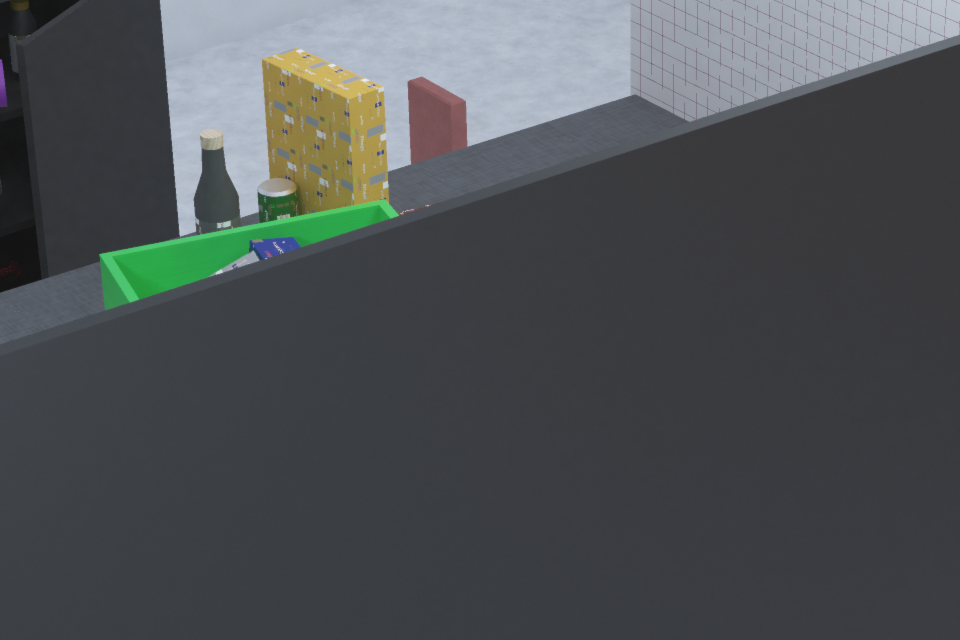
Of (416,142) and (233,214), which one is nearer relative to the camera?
(233,214)

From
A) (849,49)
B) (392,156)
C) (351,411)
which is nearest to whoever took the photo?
(351,411)

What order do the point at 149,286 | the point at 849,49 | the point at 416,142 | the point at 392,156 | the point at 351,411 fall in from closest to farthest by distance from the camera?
1. the point at 351,411
2. the point at 149,286
3. the point at 849,49
4. the point at 416,142
5. the point at 392,156

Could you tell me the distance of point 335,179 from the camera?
146.86 inches

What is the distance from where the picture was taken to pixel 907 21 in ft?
12.395

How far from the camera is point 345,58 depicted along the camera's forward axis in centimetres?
685.8

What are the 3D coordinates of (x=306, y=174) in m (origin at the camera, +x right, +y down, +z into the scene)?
(-0.232, -0.195, 3.780)

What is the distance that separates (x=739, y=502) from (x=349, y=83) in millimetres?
831

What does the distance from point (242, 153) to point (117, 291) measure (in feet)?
9.619

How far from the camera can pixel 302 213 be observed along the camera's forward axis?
3819mm

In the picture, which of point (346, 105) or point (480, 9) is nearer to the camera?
point (346, 105)

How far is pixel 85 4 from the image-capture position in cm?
445.8

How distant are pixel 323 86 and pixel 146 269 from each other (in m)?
0.349

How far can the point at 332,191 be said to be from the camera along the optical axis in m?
3.745

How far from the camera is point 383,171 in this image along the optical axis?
146.89 inches

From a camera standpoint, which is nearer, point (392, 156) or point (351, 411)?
point (351, 411)

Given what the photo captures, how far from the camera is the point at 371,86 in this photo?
3.679 meters

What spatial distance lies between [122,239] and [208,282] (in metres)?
2.034

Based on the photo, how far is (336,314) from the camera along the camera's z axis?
2.787 metres

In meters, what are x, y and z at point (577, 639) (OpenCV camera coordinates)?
(0.109, 0.359, 3.169)

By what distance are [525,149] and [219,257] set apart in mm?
743

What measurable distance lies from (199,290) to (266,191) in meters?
1.097

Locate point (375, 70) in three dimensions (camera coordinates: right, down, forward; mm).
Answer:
(-251, -600, 6787)
